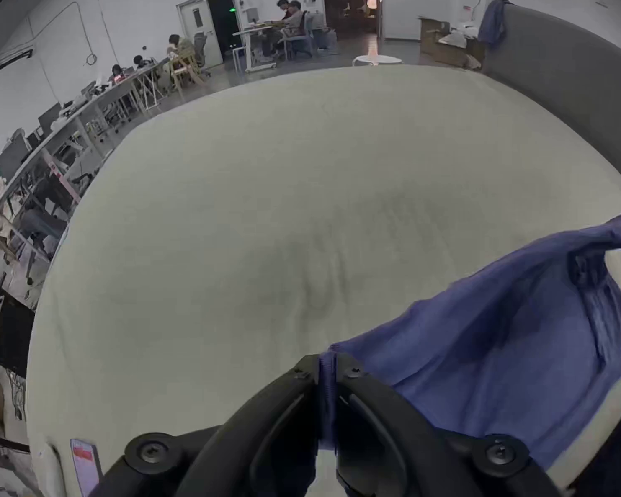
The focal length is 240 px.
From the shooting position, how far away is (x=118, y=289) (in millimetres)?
320

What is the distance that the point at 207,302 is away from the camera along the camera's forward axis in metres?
0.288

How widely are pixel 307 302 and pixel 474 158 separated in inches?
17.60

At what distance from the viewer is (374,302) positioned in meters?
0.261

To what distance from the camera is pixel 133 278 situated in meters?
0.328

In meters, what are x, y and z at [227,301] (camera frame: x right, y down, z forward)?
(-0.105, 0.066, 0.285)

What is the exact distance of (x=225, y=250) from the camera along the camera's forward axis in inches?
13.16

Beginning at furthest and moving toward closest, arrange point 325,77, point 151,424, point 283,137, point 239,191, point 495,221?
1. point 325,77
2. point 283,137
3. point 239,191
4. point 495,221
5. point 151,424

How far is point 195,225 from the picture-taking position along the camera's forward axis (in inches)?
14.80

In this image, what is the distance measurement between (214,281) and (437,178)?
1.304 feet

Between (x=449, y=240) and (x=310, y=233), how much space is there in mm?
197

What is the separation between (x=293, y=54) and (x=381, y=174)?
461.1 cm

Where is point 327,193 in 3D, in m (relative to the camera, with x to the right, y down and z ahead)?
(0.027, -0.088, 0.376)

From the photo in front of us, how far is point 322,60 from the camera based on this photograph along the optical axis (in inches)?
129.32

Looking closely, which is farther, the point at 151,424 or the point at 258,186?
the point at 258,186

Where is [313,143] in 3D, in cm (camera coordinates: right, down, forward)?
(0.3, -22.5, 47.9)

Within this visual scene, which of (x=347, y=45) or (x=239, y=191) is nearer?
(x=239, y=191)

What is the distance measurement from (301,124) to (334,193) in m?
0.287

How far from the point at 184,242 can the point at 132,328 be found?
0.527ft

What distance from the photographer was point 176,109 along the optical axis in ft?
2.933

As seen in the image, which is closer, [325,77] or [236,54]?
[325,77]

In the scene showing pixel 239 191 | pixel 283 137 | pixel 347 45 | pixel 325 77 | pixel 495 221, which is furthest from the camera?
pixel 347 45

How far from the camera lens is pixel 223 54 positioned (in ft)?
15.210
